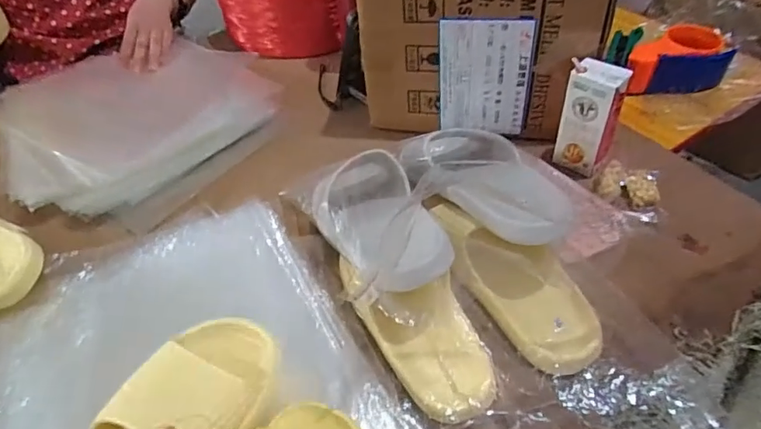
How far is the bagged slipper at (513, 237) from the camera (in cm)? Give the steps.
Opposite edges: (456, 128), (576, 373)
Actual size parallel to the image plane ≈ 27.5 cm
Size in pixels = √((576 − 456)² + (373 − 128)²) = 273 px
Focal length ≈ 510 px
Depth = focal length × actual size / size in pixels = 510 × 27.5 / 273 = 51.4 cm
